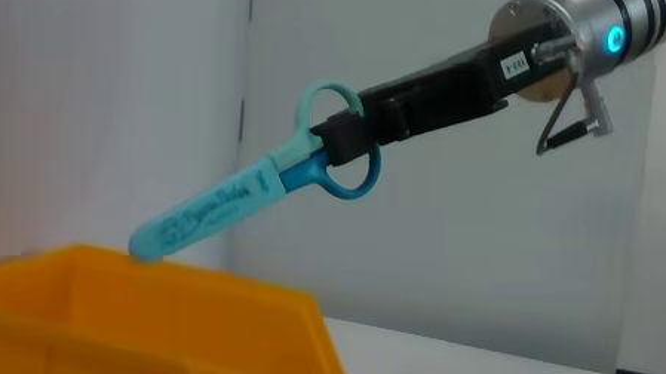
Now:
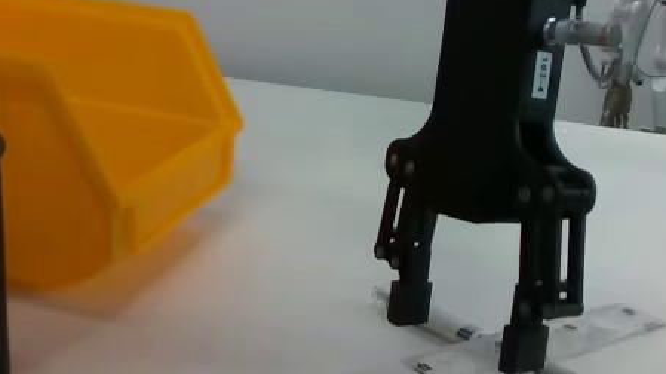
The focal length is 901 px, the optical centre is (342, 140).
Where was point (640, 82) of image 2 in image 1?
out of view
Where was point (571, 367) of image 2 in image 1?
out of view
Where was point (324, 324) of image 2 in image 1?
out of view
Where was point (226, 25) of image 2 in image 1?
[334, 267]
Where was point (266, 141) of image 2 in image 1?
out of view
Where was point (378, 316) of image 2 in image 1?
out of view
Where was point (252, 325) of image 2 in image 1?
out of view
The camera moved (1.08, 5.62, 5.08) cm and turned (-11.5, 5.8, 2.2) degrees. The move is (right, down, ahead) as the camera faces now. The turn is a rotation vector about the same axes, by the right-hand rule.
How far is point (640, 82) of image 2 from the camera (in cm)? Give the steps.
Same point in image 1: out of view, so can't triangulate
Estimated depth ≈ 221.9 cm
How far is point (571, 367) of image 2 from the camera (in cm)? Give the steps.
Same point in image 1: out of view, so can't triangulate
Estimated depth ≈ 41.0 cm
